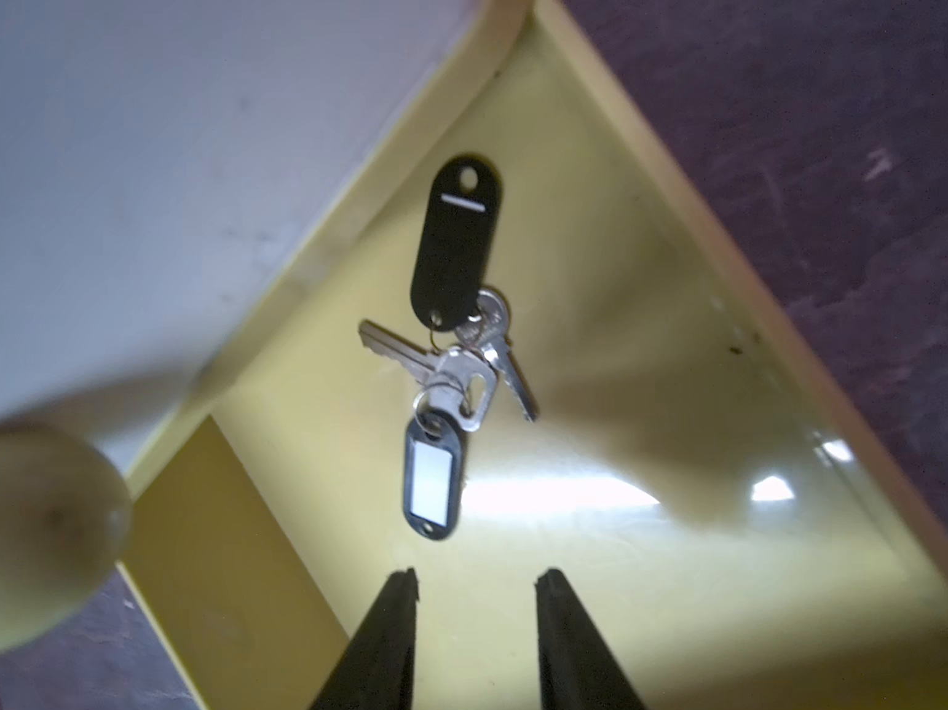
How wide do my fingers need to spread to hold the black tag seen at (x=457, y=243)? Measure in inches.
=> 0.9
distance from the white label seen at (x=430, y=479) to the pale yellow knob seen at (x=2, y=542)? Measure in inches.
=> 4.3
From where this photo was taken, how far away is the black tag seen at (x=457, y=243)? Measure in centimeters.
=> 12.6
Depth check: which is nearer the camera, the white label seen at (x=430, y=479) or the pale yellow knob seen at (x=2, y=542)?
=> pale yellow knob
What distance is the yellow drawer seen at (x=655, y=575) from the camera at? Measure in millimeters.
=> 129
